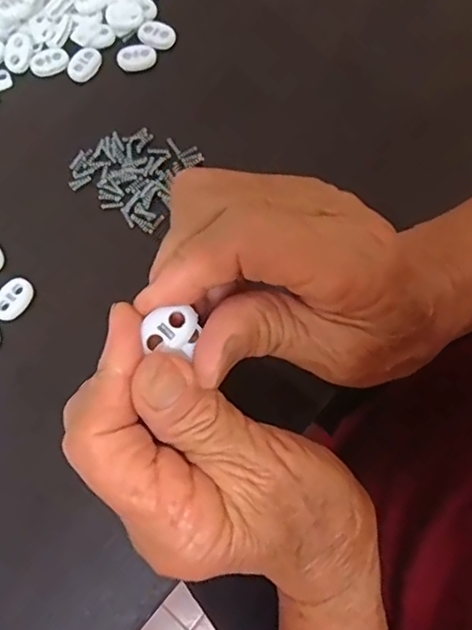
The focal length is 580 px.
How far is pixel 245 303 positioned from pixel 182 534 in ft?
0.23

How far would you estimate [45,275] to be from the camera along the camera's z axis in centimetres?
29.5

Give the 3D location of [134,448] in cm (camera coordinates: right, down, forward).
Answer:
(-3.0, 3.9, 17.3)

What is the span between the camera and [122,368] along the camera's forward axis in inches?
7.00

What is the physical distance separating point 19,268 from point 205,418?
0.16m

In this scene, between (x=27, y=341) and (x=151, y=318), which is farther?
(x=27, y=341)

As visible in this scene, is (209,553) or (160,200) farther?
(160,200)

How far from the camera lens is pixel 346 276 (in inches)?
6.77

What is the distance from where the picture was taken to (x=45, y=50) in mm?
327

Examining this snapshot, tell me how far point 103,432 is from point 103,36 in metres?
0.26

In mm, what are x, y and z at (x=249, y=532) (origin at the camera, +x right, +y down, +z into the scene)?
(4, 65, 177)

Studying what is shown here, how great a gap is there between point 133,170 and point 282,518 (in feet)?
0.66

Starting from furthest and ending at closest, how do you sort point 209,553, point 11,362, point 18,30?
point 18,30 → point 11,362 → point 209,553

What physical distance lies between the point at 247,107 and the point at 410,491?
30.5cm

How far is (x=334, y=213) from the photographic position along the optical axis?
0.589 ft

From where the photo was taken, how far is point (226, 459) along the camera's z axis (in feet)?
0.59

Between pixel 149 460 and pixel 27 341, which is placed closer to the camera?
pixel 149 460

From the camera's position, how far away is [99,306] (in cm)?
29.9

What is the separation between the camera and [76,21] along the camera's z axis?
1.092 ft

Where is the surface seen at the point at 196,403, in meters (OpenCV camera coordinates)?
(-0.012, 0.027, 0.184)

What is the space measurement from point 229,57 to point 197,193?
0.30m

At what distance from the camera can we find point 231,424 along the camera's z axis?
0.19 metres

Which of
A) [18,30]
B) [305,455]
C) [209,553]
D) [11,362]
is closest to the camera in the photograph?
[209,553]
